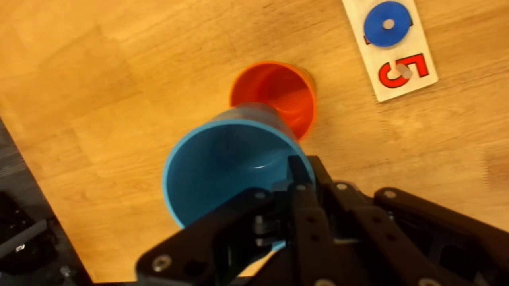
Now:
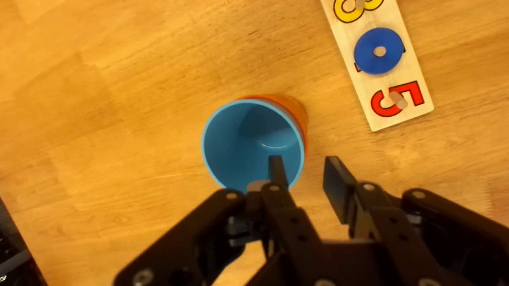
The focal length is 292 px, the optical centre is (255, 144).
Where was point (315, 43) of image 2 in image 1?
[327, 17]
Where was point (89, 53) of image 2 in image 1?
[109, 26]
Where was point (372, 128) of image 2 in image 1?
[379, 99]
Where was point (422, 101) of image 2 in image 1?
[427, 73]
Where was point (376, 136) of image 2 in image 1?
[382, 106]
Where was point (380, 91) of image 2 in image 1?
[387, 63]
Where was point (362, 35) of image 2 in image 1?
[372, 8]
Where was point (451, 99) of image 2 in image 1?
[454, 71]
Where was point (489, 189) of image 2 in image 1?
[486, 156]
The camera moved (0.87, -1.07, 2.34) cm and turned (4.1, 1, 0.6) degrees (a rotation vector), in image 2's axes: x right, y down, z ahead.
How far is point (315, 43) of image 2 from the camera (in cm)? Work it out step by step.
Match in image 1: (327, 17)
Lens distortion: small
Corrected for the turn = (327, 17) rotated by (-4.1, -1, -0.6) degrees = (319, 41)
Shift in x = 319 - 315 = 4 px, too small to triangulate
Estimated depth: about 27.9 cm
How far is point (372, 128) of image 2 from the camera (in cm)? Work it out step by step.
Match in image 1: (379, 99)
Lens distortion: small
Corrected for the turn = (379, 99) rotated by (-4.1, -1, -0.6) degrees = (372, 119)
Shift in y = 119 - 128 = -9 px, too small to triangulate
Estimated depth: about 27.5 cm
